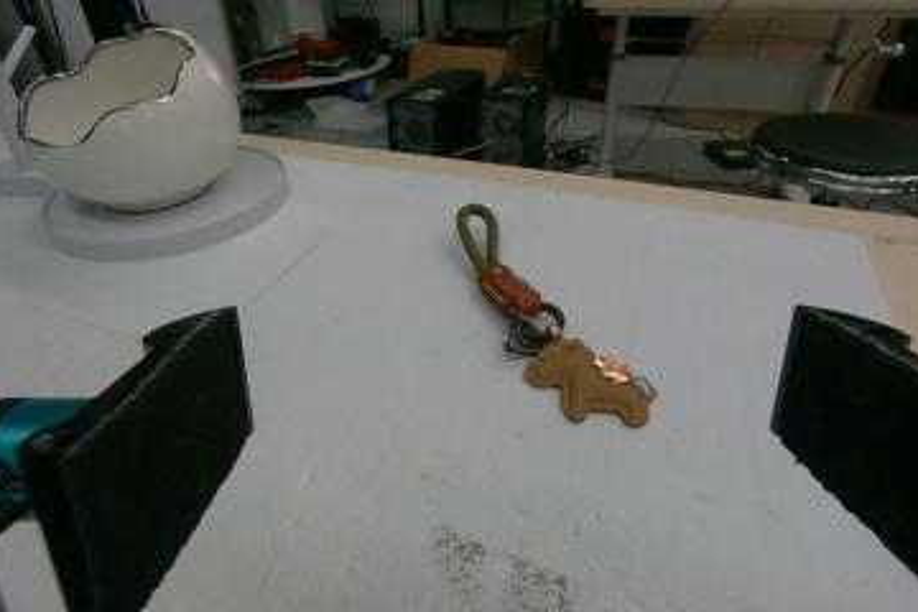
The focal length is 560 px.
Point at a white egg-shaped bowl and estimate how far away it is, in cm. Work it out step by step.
Pixel: (126, 121)
Edges: (46, 179), (226, 73)
Size in pixels = sqrt((226 - 46)^2 + (179 - 73)^2) = 209 px
Real size ≈ 13.0 cm
Depth = focal length * real size / size in pixels = 560 * 13.0 / 209 = 34.8 cm
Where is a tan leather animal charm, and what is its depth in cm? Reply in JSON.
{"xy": [554, 345], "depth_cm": 27.0}
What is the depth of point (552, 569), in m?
0.183
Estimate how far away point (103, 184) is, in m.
0.340
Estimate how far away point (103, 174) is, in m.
0.333
